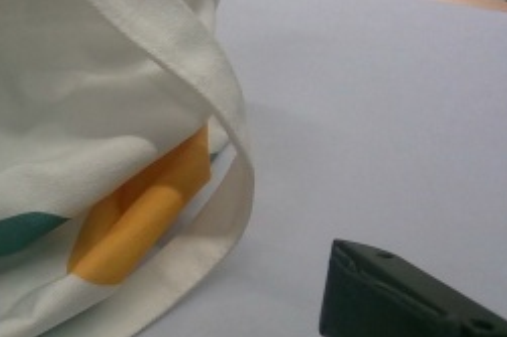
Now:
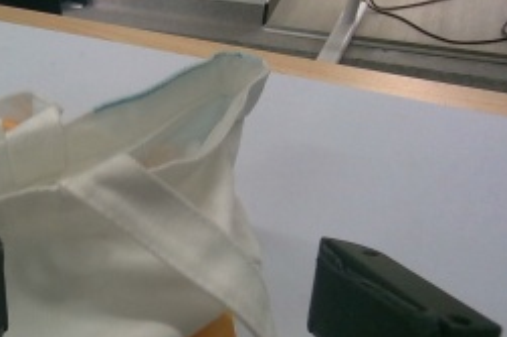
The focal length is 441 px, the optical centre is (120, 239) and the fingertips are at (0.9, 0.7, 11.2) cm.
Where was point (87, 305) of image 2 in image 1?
[55, 125]
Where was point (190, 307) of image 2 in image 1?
[167, 121]
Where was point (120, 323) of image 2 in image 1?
[91, 141]
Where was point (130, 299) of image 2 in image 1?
[103, 117]
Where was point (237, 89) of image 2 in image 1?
out of view
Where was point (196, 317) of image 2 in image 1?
[173, 133]
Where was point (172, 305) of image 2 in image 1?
[147, 119]
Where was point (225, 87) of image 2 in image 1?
out of view
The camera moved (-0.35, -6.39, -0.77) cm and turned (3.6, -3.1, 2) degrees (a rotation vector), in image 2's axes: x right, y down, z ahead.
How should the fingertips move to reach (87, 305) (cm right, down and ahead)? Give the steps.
In image 1: (55, 125)
Lens distortion: small
Without the rotation = (55, 125) rotated by (-3.6, 3.1, -2) degrees = (77, 157)
Shift in y = 157 - 305 = -148 px
Pixels from centre = 157 - 239 = -82 px
Depth = (focal length * move down - pixels from centre * move ahead) / shift = (441 * (-6.39) - (-82) * (-0.77)) / (-148) = (-2817.99 - 63.14) / (-148) = -2881.13 / (-148) = 19.5 cm
Right of the camera = (x - centre x) * depth / focal length = (87 - 120) * 19.5 / 441 = -1.5 cm
Down from the camera = (y - centre y) * depth / focal length = (305 - 239) * 19.5 / 441 = 2.9 cm
From the fingertips = (right, down, depth) - fingertips = (-1.5, 2.9, 19.5) - (0.9, 0.7, 11.2) = (-2.4, 2.2, 8.3) cm
Between the fingers? no
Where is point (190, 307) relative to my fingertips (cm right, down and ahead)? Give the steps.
In image 1: (167, 121)
Lens distortion: small
Without the rotation = (167, 121) rotated by (-3.6, 3.1, -2) degrees = (187, 148)
Shift in y = 148 - 307 = -159 px
Pixels from centre = 148 - 239 = -91 px
Depth = (focal length * move down - pixels from centre * move ahead) / shift = (441 * (-6.39) - (-91) * (-0.77)) / (-159) = (-2817.99 - 70.07) / (-159) = -2888.06 / (-159) = 18.2 cm
Right of the camera = (x - centre x) * depth / focal length = (190 - 120) * 18.2 / 441 = 2.9 cm
Down from the camera = (y - centre y) * depth / focal length = (307 - 239) * 18.2 / 441 = 2.8 cm
From the fingertips = (right, down, depth) - fingertips = (2.9, 2.8, 18.2) - (0.9, 0.7, 11.2) = (2.0, 2.1, 7.0) cm
Between the fingers? no
